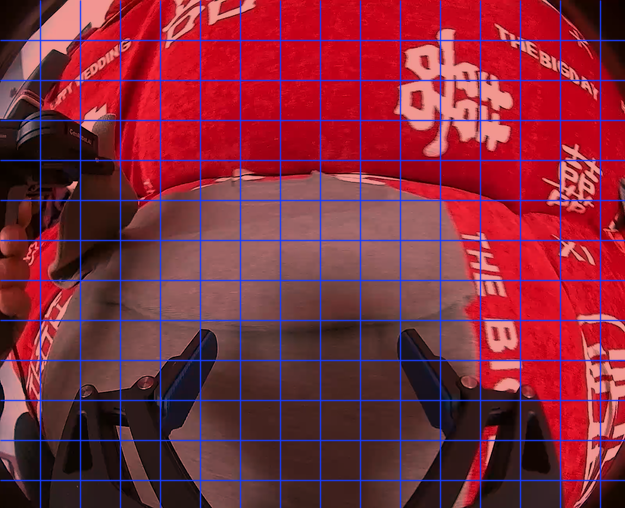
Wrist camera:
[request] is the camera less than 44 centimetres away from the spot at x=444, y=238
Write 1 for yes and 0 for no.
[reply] 1
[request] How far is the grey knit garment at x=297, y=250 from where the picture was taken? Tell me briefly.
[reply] The camera is 21.5 centimetres from the grey knit garment at x=297, y=250.
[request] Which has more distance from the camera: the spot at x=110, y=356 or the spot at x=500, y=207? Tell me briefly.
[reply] the spot at x=500, y=207
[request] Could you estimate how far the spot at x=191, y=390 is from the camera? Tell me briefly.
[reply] Approximately 7.9 centimetres.
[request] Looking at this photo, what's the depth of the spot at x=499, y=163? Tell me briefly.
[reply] 25.7 centimetres, roughly.
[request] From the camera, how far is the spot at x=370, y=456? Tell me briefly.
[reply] Roughly 9.9 centimetres from the viewpoint.
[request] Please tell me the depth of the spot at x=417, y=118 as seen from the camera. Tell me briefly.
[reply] Close to 25.0 centimetres.
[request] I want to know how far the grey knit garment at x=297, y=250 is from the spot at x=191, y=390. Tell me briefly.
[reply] My estimate is 15.5 centimetres.
